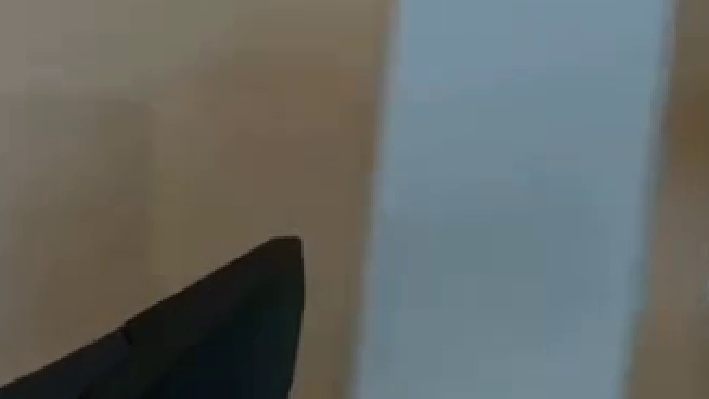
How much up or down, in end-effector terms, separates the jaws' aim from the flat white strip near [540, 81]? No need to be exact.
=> 2cm up
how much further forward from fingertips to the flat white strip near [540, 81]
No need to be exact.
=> 3cm
